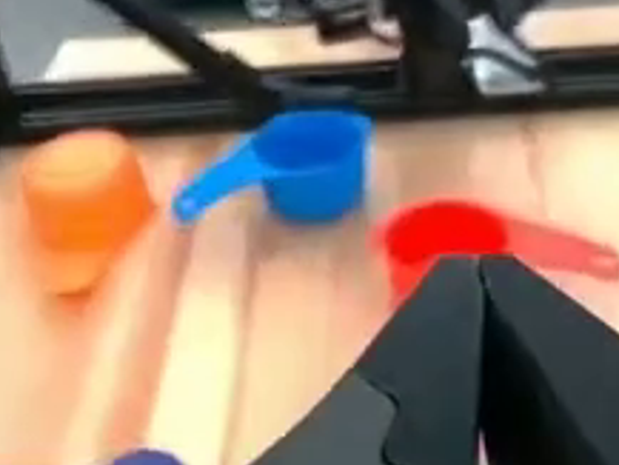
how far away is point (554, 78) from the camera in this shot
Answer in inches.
27.6 in
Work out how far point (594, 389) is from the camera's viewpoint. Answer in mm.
71 mm
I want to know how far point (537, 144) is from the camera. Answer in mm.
670 mm
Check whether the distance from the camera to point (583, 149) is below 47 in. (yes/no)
Yes
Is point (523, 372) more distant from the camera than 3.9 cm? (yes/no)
Yes
